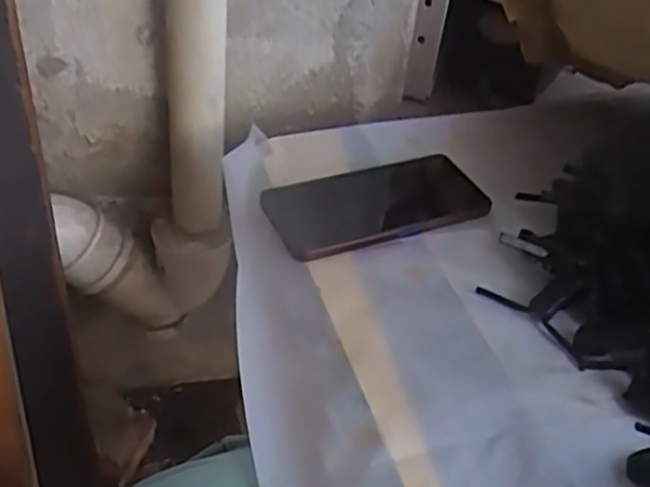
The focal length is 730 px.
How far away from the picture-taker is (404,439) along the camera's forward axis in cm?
39.9

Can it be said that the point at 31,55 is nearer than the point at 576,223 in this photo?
No

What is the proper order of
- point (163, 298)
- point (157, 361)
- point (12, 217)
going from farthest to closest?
point (157, 361), point (163, 298), point (12, 217)

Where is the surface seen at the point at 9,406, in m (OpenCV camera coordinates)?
(-0.290, 0.150, 0.682)

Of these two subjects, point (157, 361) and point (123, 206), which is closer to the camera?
point (123, 206)

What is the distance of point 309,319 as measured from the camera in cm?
46.6

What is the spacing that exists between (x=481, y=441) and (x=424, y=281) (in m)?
0.124

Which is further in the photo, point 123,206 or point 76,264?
point 123,206

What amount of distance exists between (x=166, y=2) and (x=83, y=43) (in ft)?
0.299

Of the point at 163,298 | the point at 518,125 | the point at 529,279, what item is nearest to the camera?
the point at 529,279

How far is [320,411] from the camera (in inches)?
16.72

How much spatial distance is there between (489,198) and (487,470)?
241 millimetres

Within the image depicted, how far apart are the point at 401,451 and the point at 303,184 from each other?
0.235 metres

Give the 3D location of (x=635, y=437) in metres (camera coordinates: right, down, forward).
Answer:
(0.171, 0.107, 0.399)

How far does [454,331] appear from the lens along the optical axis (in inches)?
17.99

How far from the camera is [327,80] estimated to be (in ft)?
2.310

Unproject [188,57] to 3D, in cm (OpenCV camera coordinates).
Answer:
(-11.3, -15.5, 61.3)

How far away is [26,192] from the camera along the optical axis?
61.6 centimetres

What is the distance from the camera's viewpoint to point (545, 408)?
0.412 meters

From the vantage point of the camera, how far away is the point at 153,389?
0.954 meters

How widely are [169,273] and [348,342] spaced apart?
0.332 metres

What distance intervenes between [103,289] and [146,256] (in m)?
0.062

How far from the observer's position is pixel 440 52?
0.751m
